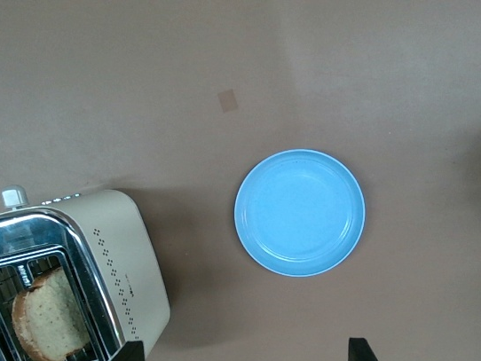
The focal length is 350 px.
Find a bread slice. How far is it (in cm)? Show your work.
Location: (48, 317)
Edges: (32, 284), (64, 360)
Apparent size = √((64 − 32)² + (360 − 284)²) = 82 px
Real size ≈ 9.2 cm
Depth = focal length × real size ÷ apparent size = 350 × 9.2 ÷ 82 = 39.3 cm
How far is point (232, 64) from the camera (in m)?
0.50
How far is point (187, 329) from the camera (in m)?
0.59
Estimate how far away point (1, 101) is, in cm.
51.5
